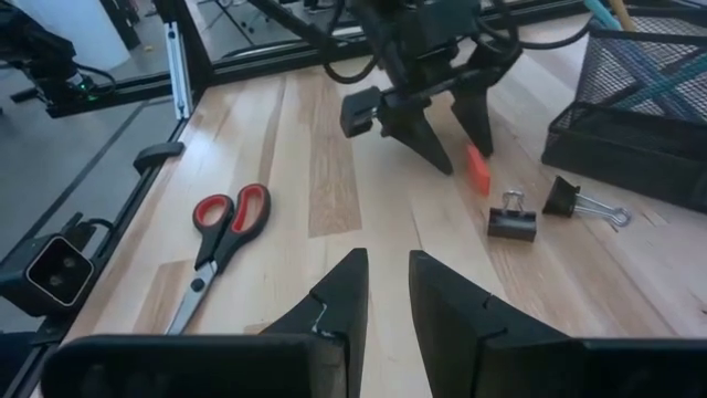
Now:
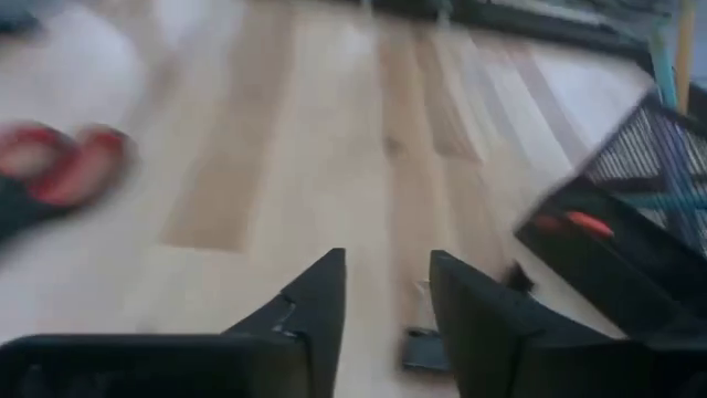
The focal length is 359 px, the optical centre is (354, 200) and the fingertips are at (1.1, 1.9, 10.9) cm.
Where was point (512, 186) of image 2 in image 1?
[537, 129]
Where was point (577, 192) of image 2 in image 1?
[579, 113]
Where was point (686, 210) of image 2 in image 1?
[665, 92]
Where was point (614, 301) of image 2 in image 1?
[641, 179]
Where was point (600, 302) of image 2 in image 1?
[629, 185]
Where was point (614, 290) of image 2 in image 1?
[637, 170]
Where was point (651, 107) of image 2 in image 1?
[601, 34]
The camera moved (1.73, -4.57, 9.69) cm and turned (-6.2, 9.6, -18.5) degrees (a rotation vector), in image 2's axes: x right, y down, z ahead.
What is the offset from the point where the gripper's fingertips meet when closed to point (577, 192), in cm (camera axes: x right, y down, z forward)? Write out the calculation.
Match in image 1: (579, 113)
Lens distortion: small
Without the rotation = (579, 113) rotated by (6.2, -9.6, 18.5) degrees = (527, 144)
Shift in x = 527 - 577 = -50 px
Pixels from centre = 527 - 354 = 173 px
Depth = (focal length * move right - pixels from centre * move ahead) / shift = (359 * 1.73 - 173 * 9.69) / (-50) = (621.07 - 1676.37) / (-50) = -1055.3 / (-50) = 21.1 cm
Right of the camera = (x - centre x) * depth / focal length = (577 - 354) * 21.1 / 359 = 13.1 cm
Down from the camera = (y - centre y) * depth / focal length = (192 - 200) * 21.1 / 359 = -0.5 cm
Offset = (right, down, depth) - fingertips = (13.1, -0.5, 21.1) - (1.1, 1.9, 10.9) = (12.0, -2.4, 10.2) cm
Is that point where the fingertips would close? no
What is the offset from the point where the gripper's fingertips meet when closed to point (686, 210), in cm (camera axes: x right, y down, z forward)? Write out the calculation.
Match in image 1: (665, 92)
Lens distortion: small
Without the rotation = (665, 92) rotated by (6.2, -9.6, 18.5) degrees = (599, 151)
Shift in x = 599 - 686 = -87 px
Pixels from centre = 599 - 354 = 245 px
Depth = (focal length * move right - pixels from centre * move ahead) / shift = (359 * 1.73 - 245 * 9.69) / (-87) = (621.07 - 2374.05) / (-87) = -1752.98 / (-87) = 20.1 cm
Right of the camera ≈ 18.8 cm
Down from the camera ≈ 0.6 cm
Offset = (right, down, depth) - fingertips = (18.8, 0.6, 20.1) - (1.1, 1.9, 10.9) = (17.7, -1.3, 9.2) cm
Is that point where the fingertips would close? no
